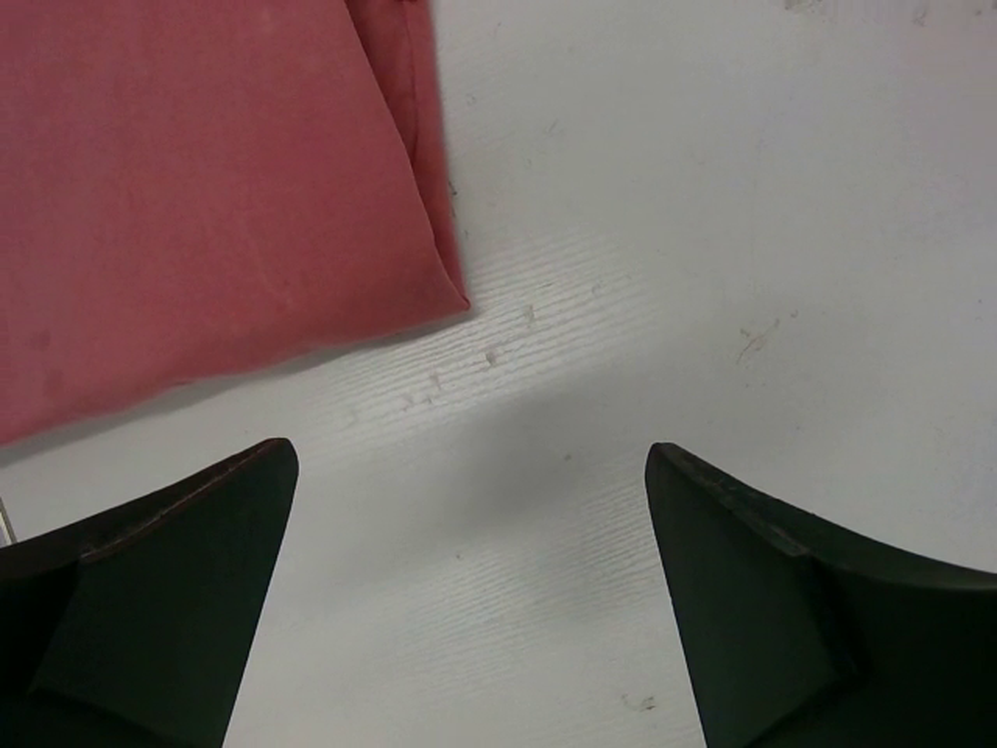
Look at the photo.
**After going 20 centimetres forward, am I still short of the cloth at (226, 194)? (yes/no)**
No

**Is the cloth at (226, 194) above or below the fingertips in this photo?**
Above

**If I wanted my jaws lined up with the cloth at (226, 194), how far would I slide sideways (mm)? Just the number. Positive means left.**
107

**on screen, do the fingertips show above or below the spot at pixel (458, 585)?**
Above

